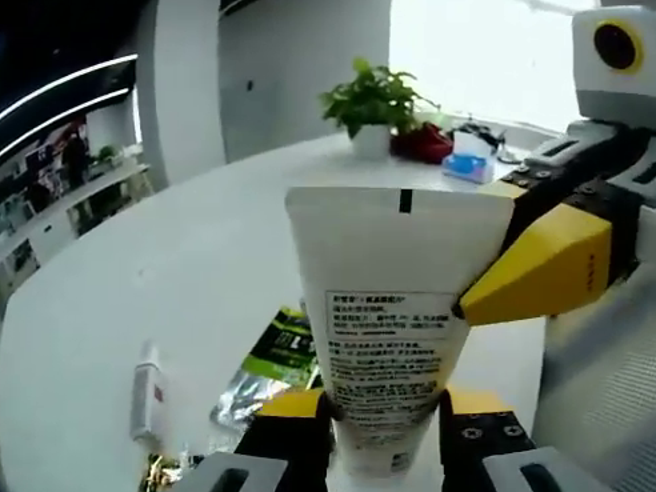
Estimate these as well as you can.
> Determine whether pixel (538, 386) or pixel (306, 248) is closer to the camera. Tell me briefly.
pixel (306, 248)
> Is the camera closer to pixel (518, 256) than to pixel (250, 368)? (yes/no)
yes
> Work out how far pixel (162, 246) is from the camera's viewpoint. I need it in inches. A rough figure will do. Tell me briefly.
Depth: 20 inches.
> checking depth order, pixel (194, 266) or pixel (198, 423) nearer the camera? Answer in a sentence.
I'd say pixel (198, 423).
